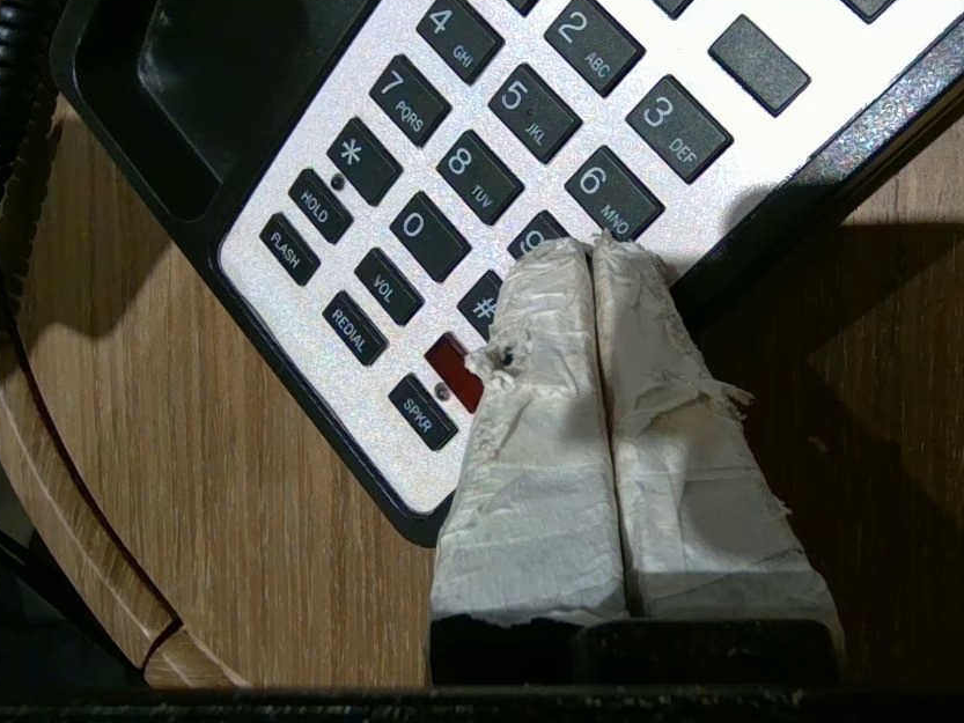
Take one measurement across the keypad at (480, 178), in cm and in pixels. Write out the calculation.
True size ≈ 1.4 cm
Endpoints: (452, 148), (506, 207)
Apparent size = √((506 - 452)² + (207 - 148)²) = 80 px
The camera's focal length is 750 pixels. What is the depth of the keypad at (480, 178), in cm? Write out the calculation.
Distance from the camera = focal length · true size / apparent size = 750 · 1.4 / 80 = 13.1 cm
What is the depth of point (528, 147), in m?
0.125
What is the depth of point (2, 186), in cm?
22.7
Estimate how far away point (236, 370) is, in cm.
20.4
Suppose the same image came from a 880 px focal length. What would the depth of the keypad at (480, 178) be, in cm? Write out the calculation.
Distance from the camera = focal length · true size / apparent size = 880 · 1.4 / 80 = 15.4 cm
